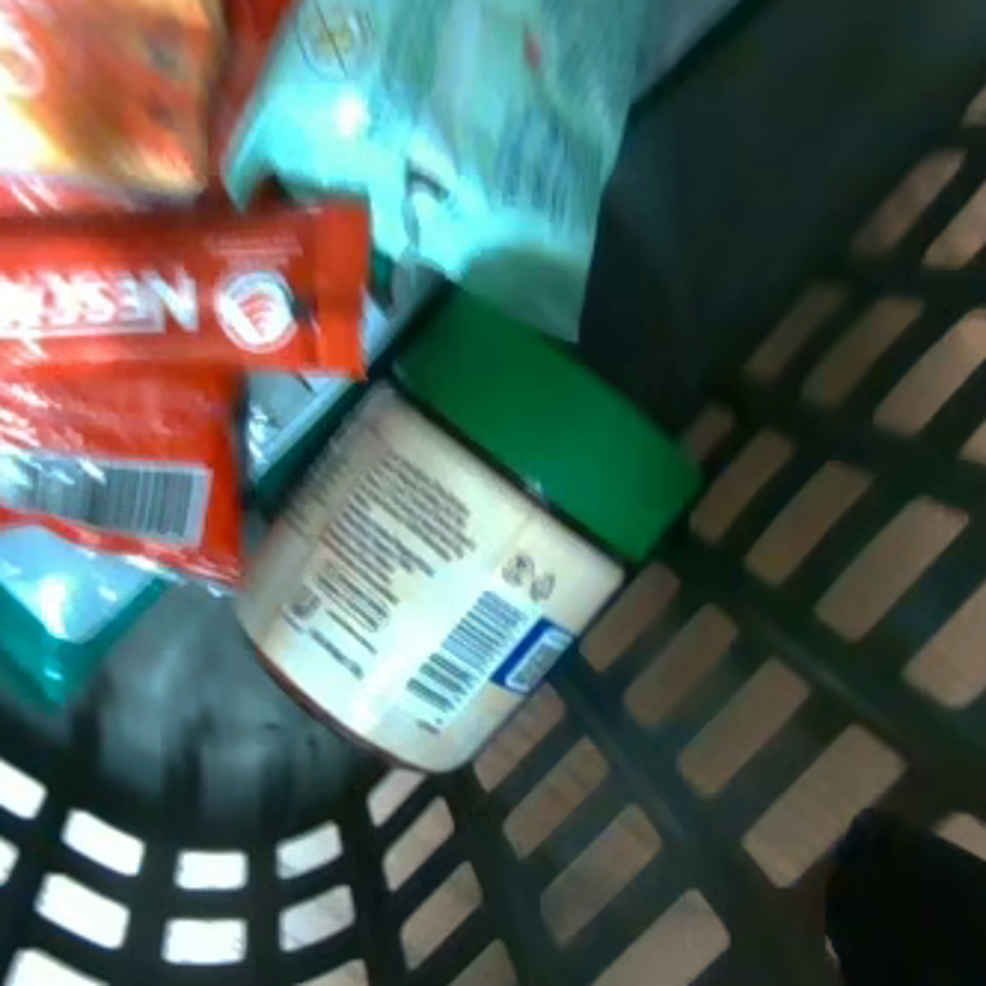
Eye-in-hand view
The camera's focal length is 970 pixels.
> To center the gripper on the pale green packet at (x=446, y=90), go left or right?
(a) left
(b) right
b
> Q: lateral offset of the barcode at (x=117, y=494) from the end effector's fingertips.
(a) left 2.0 inches
(b) right 2.0 inches
a
> How far does the ribbed green lid at (x=544, y=417) sit to either side of the jaws?
(a) left 1.5 inches
(b) right 1.5 inches
b
> Would the pale green packet at (x=446, y=90) remain out ahead of the end effector after it moves 7 inches forward?
(a) No
(b) Yes
a
> Quick check: fingertips to the barcode at (x=117, y=494), along the approach axis, how far?
(a) 2.3 inches
(b) 4.6 inches
b
